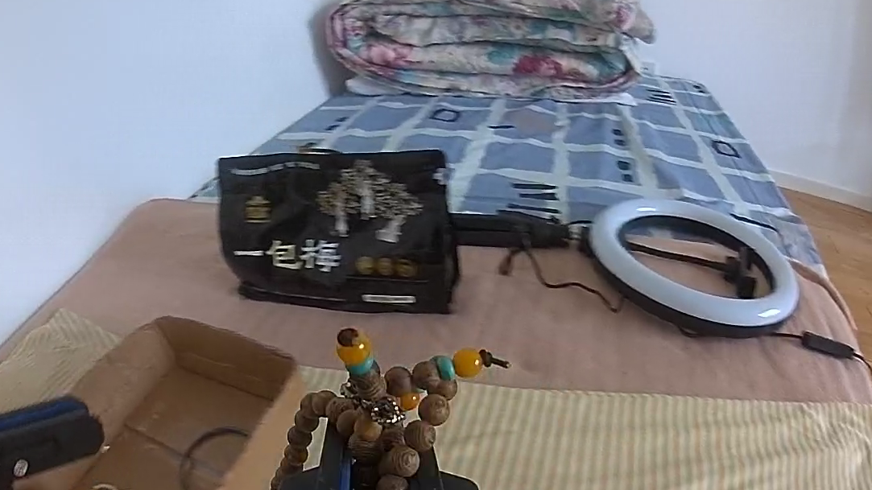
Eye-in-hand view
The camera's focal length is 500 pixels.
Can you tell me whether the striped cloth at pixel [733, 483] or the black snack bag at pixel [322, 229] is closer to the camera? The striped cloth.
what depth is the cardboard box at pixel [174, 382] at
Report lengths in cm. 42.3 cm.
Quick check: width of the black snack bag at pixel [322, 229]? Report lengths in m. 0.152 m.
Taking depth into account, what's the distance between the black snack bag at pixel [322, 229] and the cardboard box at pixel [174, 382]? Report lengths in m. 0.199 m.
